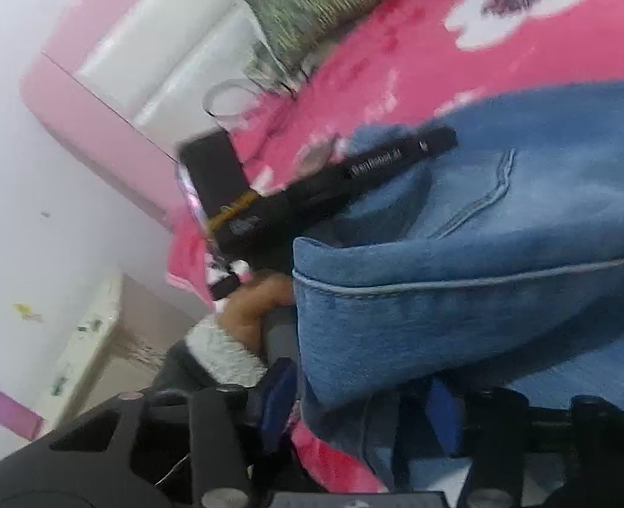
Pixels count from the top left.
Given the spot at x=54, y=62 and the spot at x=489, y=44, return the one farther from the camera.
the spot at x=54, y=62
Camera distance of the spot at x=297, y=103? (Unit: inches) No need to be exact.
32in
Now determine: the spot at x=506, y=464 or the spot at x=219, y=84, which is farther from the camera?
the spot at x=219, y=84
